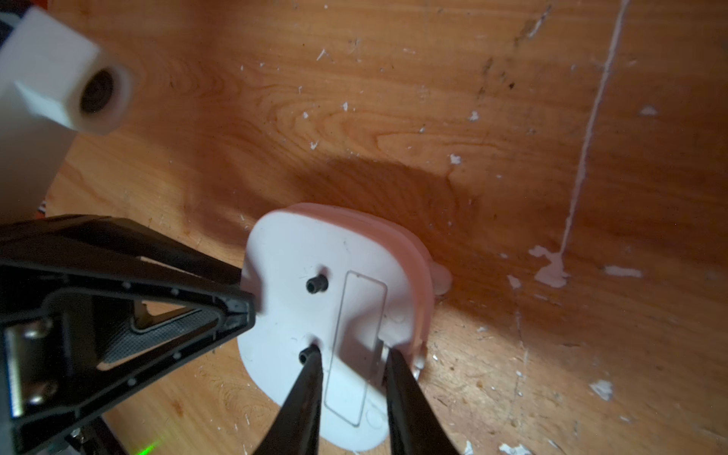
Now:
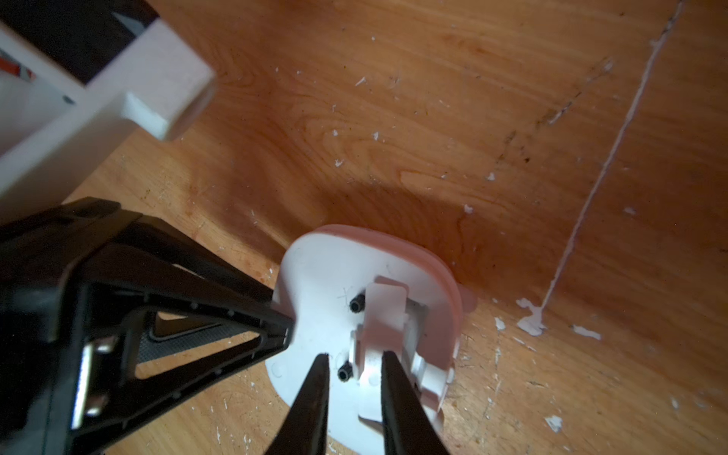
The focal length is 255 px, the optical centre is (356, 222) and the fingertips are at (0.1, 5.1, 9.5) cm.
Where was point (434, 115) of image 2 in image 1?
[401, 66]
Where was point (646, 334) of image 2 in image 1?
[702, 259]
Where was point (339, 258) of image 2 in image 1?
[299, 237]
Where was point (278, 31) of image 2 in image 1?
[237, 30]
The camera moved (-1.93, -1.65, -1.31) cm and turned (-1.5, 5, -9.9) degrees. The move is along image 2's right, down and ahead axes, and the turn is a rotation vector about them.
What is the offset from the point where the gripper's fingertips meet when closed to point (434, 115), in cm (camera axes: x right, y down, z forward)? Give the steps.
Match in image 1: (401, 66)
Lens distortion: small
Corrected for the turn = (401, 66) rotated by (1.5, -5, 9.9) degrees = (406, 68)
Disparity in y = 68 - 115 = -47 px
Pixels from centre = 68 - 222 = -154 px
Depth = (focal length * move down - pixels from centre * move ahead) / disparity = (255 * (-1.65) - (-154) * (-1.31)) / (-47) = (-420.75 - 201.74) / (-47) = -622.49 / (-47) = 13.2 cm
Right of the camera: about 4.1 cm
Down from the camera: about -5.2 cm
Offset = (right, down, depth) - fingertips = (4.1, -5.2, 13.2) - (0.1, 5.1, 9.5) = (4.0, -10.3, 3.7) cm
Would the fingertips close on that exact spot? no
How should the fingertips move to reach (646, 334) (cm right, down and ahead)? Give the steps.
Match in image 1: (702, 259)
Lens distortion: small, but non-square pixels can throw off triangulation
Estimated depth: about 10.9 cm
Right of the camera: about 12.4 cm
Down from the camera: about 4.5 cm
Offset = (right, down, depth) - fingertips = (12.4, 4.5, 10.9) - (0.1, 5.1, 9.5) = (12.3, -0.6, 1.4) cm
Would the fingertips close on that exact spot? no
